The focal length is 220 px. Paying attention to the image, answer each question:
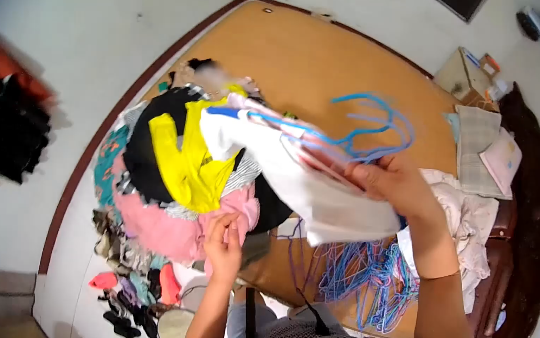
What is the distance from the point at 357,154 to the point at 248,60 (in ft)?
3.221

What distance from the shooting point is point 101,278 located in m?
1.003

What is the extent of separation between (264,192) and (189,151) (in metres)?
0.329

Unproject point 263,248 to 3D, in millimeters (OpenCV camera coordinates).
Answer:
(-27, 314, 824)

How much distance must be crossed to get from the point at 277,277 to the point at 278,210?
0.885 feet

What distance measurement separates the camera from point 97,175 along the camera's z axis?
815mm

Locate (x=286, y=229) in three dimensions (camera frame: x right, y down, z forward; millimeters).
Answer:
(66, 248, 864)

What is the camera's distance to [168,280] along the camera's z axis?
1084mm

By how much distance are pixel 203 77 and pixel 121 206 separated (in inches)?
29.35

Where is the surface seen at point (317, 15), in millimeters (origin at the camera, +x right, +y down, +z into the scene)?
(445, -1517, 1708)

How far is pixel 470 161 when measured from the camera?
3.240 feet

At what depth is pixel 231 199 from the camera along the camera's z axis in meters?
0.810

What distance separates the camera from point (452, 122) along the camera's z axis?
43.06 inches

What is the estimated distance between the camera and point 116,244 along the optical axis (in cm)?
111.9

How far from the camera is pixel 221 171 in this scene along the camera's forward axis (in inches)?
30.38

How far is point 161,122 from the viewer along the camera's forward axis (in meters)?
0.744

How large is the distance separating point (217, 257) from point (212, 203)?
1.417ft

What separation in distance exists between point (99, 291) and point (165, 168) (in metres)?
1.175
